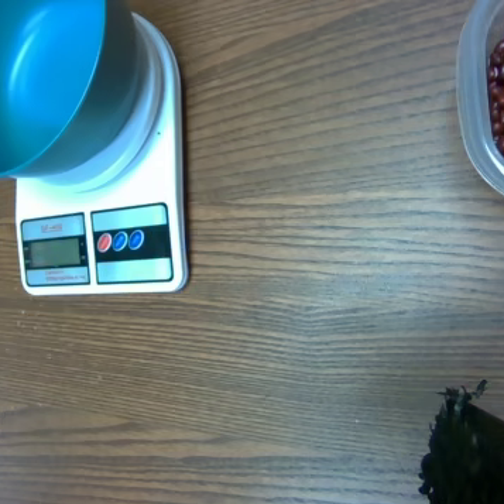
The distance from the fingertips to the blue bowl near (27, 62) is 34.7 centimetres.
In the pointing direction, the distance still to close between the jaws and the display near (55, 253) is 25.7 centimetres.
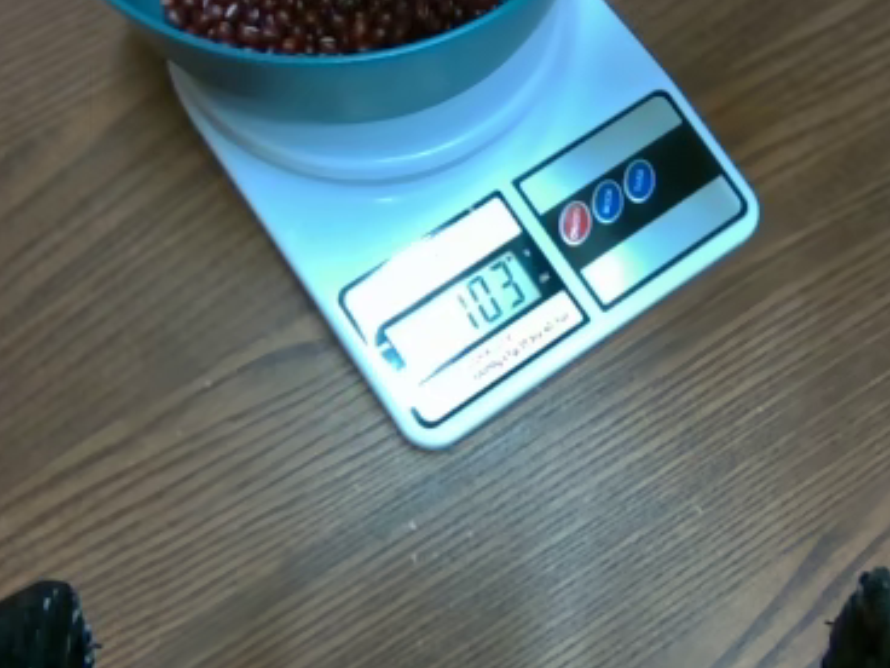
The distance from the fingertips to the white scale near (487, 223) is 19.2 centimetres.
In the pointing direction, the distance still to close between the jaws and the bowl near (368, 85) is 15.2 centimetres.
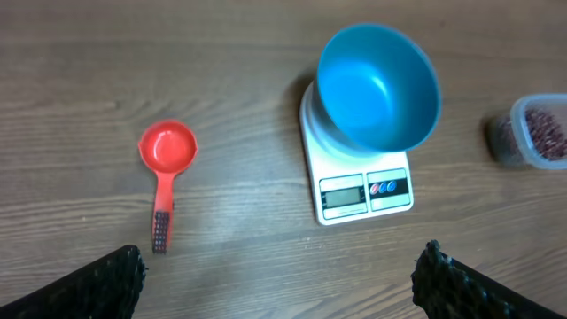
The distance from the fingertips to the orange scoop near (168, 147) is 29.9 centimetres.
In the pointing direction, the distance still to close between the jaws and the display near (341, 198) is 26.0 centimetres.
